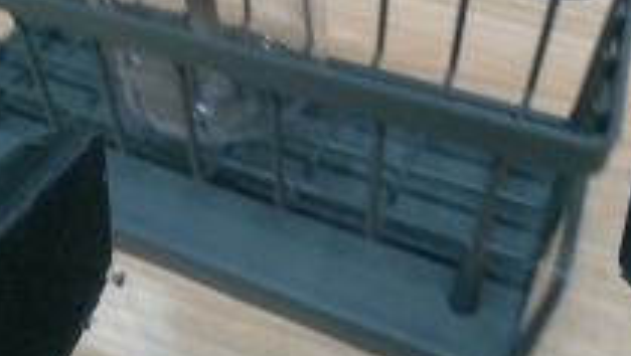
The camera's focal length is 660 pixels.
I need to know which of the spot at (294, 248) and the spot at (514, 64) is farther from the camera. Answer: spot at (514, 64)
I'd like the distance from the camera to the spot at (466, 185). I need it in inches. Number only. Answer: 8.4
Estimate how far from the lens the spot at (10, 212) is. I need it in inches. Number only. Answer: 2.7
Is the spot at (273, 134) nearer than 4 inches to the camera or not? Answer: No
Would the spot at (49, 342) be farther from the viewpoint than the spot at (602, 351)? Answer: No
